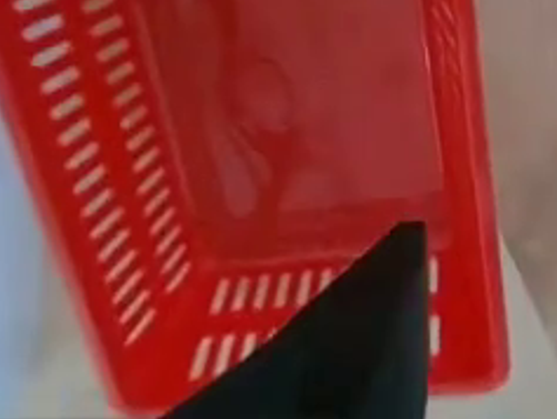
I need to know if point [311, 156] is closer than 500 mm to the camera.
yes

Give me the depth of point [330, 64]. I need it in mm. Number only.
226

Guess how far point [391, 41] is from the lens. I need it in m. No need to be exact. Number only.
0.22

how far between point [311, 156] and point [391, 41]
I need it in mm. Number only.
45

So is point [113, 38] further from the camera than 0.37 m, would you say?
no

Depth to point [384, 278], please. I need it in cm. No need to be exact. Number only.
8

